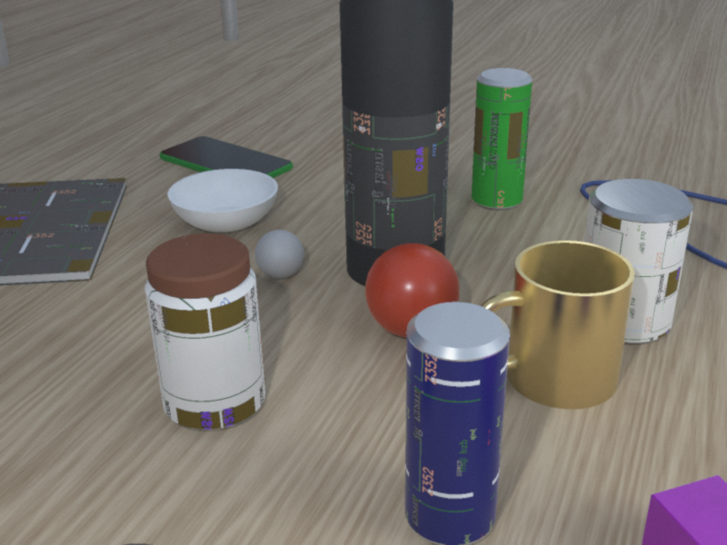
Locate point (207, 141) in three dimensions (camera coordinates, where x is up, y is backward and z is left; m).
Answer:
(0.158, -1.062, 0.188)

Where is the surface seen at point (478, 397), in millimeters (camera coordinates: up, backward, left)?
(-63, -445, -58)

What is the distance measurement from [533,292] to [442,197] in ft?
0.59

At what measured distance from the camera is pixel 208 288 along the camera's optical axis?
1.764 ft

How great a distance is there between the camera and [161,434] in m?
0.59

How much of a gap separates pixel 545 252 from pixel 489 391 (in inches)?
8.25

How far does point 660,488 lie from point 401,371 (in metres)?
0.20

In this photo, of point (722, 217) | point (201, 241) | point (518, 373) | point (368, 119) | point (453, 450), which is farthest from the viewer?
point (722, 217)

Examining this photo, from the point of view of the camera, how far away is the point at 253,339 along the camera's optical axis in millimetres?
576

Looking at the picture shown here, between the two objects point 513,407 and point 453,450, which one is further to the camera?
point 513,407

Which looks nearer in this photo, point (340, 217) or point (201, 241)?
point (201, 241)

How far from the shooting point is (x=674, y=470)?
55.1cm

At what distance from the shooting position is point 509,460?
1.841 ft

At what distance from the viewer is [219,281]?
0.54 m

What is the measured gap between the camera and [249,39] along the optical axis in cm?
153.1

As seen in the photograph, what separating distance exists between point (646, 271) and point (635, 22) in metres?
1.10

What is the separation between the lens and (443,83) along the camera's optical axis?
684mm
